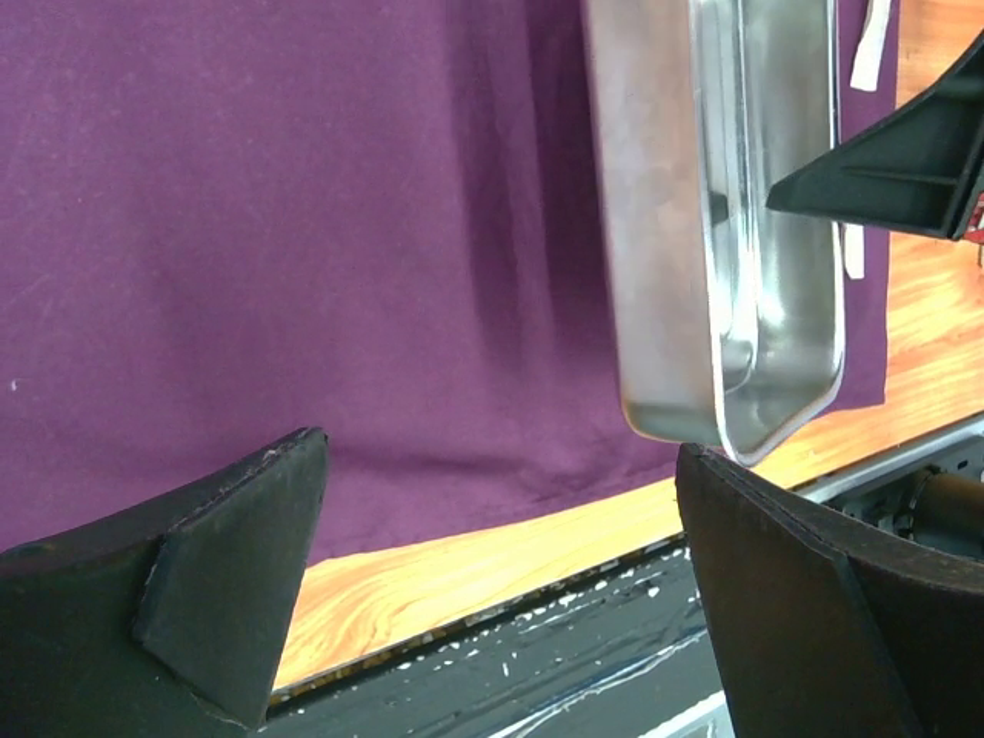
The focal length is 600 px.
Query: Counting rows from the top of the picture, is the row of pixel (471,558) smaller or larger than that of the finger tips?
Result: larger
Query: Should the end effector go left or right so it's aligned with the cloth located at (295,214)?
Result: left
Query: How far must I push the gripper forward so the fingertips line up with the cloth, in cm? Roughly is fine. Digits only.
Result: 12
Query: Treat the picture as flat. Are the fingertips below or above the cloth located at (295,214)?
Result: below
